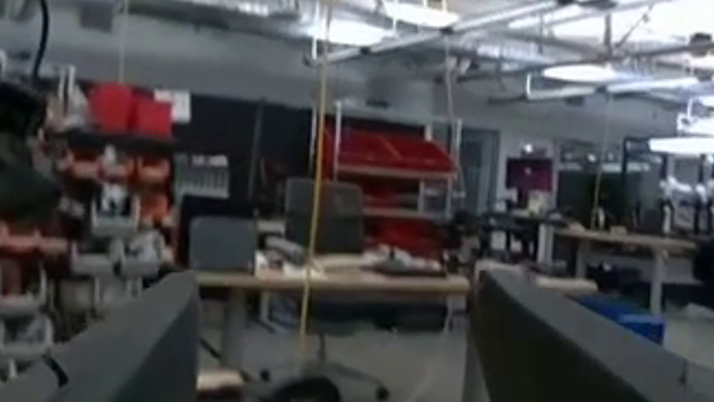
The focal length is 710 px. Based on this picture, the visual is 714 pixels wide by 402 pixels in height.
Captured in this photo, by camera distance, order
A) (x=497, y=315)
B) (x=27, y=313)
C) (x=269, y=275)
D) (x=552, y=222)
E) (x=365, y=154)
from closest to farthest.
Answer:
(x=497, y=315) → (x=27, y=313) → (x=269, y=275) → (x=365, y=154) → (x=552, y=222)

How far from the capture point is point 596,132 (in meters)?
5.804

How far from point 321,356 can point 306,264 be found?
1.429 metres

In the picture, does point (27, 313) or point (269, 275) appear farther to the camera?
point (269, 275)

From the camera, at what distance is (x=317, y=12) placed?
5.311 metres

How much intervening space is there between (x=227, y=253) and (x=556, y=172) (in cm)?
378.1

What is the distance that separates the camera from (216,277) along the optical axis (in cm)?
235.0

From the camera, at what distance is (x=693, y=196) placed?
5.796 m

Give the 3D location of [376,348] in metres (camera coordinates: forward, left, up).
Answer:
(4.349, -0.102, -0.883)

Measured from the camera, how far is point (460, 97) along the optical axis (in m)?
5.712

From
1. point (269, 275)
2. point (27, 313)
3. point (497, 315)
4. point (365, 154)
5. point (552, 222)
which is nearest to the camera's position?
point (497, 315)

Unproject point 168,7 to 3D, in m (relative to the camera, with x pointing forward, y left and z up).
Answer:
(5.193, 1.434, 1.464)

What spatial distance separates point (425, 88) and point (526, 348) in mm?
5811

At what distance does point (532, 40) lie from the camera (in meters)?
5.759

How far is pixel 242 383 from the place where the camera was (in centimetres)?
88.1

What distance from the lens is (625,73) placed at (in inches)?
229.25

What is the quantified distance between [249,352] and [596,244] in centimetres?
301.9

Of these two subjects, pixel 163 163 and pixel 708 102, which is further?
pixel 708 102

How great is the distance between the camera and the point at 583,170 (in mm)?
5686

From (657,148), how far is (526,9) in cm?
152.7

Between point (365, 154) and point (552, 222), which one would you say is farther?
point (552, 222)

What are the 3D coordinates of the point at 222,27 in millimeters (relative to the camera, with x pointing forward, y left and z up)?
(5347, 1040, 1337)

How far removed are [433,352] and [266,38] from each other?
269.7cm
